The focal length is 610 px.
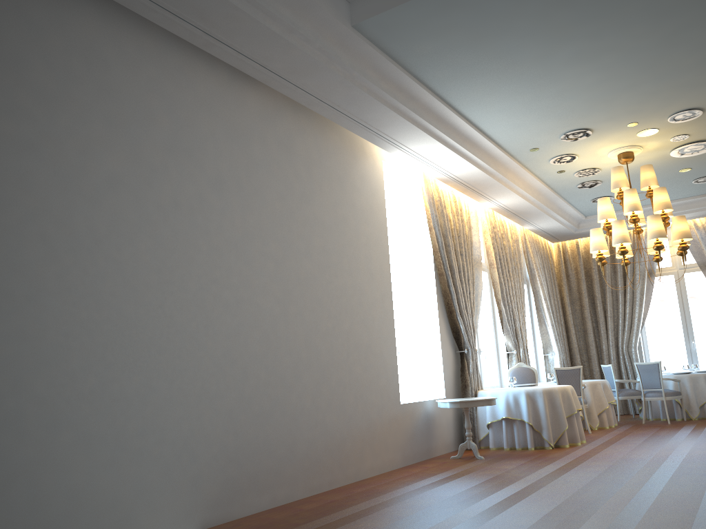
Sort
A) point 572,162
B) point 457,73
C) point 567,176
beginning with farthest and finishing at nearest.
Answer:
point 567,176
point 572,162
point 457,73

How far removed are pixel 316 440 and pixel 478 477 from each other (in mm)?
1788

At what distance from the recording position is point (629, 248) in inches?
381

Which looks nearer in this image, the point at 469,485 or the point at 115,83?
the point at 115,83

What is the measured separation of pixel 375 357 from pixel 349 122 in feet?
9.31

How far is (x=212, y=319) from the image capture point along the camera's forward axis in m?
5.32

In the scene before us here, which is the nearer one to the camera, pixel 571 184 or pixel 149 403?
pixel 149 403

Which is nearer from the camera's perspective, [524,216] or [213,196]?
[213,196]

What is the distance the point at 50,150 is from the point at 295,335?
292 centimetres

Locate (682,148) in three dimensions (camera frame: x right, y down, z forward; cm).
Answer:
(506, -178, 939)

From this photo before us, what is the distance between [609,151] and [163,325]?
7.46 meters

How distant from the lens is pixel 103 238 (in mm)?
4526

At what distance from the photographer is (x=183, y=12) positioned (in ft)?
16.0

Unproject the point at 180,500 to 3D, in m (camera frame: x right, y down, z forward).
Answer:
(-1.34, 1.83, 4.74)

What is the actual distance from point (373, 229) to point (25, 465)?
198 inches

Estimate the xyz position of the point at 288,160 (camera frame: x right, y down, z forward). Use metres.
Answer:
(-0.70, -1.12, 6.61)

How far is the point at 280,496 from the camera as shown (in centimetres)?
569

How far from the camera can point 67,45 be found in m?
4.52

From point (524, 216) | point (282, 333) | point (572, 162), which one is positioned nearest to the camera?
point (282, 333)

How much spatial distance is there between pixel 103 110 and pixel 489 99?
14.9 feet

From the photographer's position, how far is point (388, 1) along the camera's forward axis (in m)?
5.46

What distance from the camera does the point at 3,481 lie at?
3.68 meters

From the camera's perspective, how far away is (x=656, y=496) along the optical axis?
5.06 m
